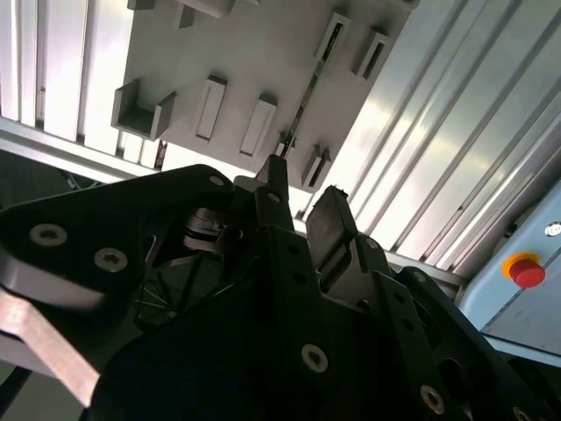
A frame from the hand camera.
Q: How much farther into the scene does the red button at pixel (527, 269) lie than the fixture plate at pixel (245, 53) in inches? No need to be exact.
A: 2 in.
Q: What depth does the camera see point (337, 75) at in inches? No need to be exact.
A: 12 in.
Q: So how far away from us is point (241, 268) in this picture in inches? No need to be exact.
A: 4 in.
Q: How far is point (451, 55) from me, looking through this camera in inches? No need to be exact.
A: 12 in.
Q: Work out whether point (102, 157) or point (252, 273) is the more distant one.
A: Point (102, 157).
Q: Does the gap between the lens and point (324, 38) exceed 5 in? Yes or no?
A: Yes.
